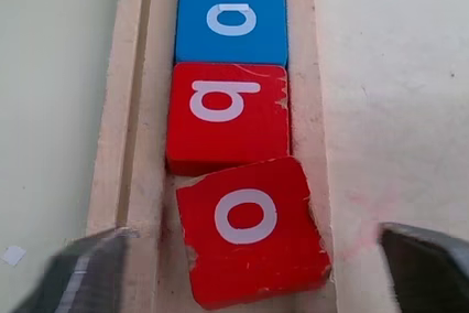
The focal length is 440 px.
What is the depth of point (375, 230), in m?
0.11
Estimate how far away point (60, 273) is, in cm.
7.1
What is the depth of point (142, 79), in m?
0.12
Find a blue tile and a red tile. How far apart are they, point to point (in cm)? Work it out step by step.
Blue tile: at (231, 21), depth ≈ 12.5 cm
Red tile: at (250, 231), depth ≈ 10.0 cm
Gap in the image plane ≈ 6.0 cm
Depth gap = 12.5 - 10.0 = 2.5 cm
Distance = sqrt(gap in the image plane^2 + depth gap^2) = sqrt(6.0^2 + 2.5^2) = 6.5 cm
